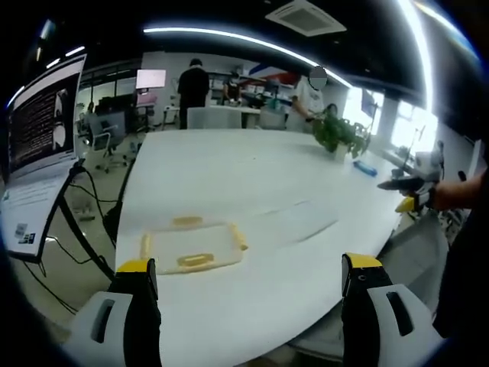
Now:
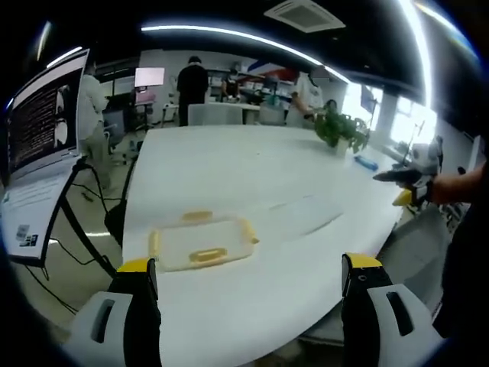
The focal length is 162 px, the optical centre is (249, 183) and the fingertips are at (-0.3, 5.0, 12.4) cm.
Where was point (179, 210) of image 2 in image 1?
[171, 214]
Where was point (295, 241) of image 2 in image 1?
[287, 247]
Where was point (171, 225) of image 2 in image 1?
[163, 229]
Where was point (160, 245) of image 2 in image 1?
[151, 248]
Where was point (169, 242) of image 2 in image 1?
[160, 246]
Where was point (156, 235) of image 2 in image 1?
[147, 239]
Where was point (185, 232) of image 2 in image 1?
[175, 237]
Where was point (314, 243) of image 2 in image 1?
[307, 250]
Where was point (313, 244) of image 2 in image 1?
[307, 251]
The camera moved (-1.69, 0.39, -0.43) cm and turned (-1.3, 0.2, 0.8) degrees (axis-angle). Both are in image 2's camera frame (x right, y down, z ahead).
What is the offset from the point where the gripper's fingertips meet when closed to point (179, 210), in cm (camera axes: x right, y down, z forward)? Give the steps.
Match in image 1: (171, 214)
Lens distortion: small
Without the rotation = (171, 214) rotated by (1.3, -0.2, -0.8) degrees = (171, 211)
Shift in x = 171 − 179 = -8 px, too small to triangulate
Depth by eye ≈ 34.2 cm
Right of the camera ≈ -16.1 cm
Down from the camera ≈ 6.1 cm
Offset = (right, down, depth) − fingertips = (-16.1, 6.1, 34.2) − (-0.3, 5.0, 12.4) = (-15.8, 1.1, 21.8) cm
Between the fingers? no
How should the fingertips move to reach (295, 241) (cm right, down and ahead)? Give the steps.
Match in image 1: (287, 247)
Lens distortion: small
Without the rotation = (287, 247) rotated by (1.3, -0.2, -0.8) degrees = (287, 242)
Shift in x = 287 − 295 = -8 px, too small to triangulate
Depth by eye ≈ 31.2 cm
Right of the camera ≈ 9.5 cm
Down from the camera ≈ 11.9 cm
Offset = (right, down, depth) − fingertips = (9.5, 11.9, 31.2) − (-0.3, 5.0, 12.4) = (9.8, 6.9, 18.8) cm
Between the fingers? no
